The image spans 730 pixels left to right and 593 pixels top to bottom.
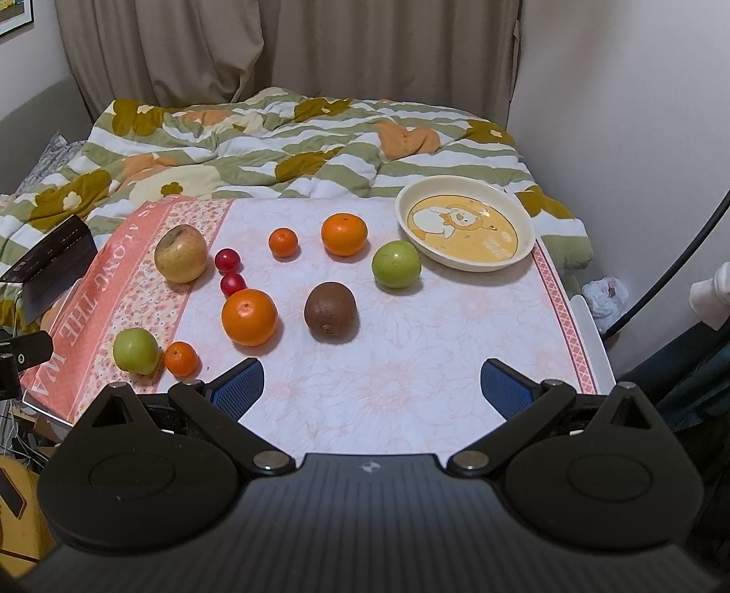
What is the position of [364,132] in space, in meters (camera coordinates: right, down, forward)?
(-0.017, -0.491, 1.029)

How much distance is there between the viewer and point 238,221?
47.1cm

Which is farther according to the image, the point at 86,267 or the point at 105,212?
the point at 105,212

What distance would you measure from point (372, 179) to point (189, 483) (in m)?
0.896

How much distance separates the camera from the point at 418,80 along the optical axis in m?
1.354

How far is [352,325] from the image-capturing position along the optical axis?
0.362m

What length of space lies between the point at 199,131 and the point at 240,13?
1.806 feet

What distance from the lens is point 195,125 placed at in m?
1.004

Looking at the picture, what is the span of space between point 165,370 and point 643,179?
101.5 cm

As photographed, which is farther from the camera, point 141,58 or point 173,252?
point 141,58

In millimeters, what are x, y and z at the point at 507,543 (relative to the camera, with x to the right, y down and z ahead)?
(20, 38, 35)

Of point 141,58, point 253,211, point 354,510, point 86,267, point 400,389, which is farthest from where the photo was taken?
point 141,58

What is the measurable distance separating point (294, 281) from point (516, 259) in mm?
271

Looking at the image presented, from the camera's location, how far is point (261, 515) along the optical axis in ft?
0.137

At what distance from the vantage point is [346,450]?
0.272 m

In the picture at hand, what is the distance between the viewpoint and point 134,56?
39.78 inches

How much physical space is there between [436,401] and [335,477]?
277 mm

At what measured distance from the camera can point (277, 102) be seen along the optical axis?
118.1cm

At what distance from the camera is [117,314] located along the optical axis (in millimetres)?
347

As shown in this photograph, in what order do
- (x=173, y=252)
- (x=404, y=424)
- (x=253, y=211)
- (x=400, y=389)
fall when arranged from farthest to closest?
1. (x=253, y=211)
2. (x=173, y=252)
3. (x=400, y=389)
4. (x=404, y=424)

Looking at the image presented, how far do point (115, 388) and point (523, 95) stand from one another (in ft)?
4.997

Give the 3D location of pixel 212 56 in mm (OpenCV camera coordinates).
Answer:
(-666, -965, 1093)

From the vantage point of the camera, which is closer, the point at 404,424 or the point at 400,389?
the point at 404,424
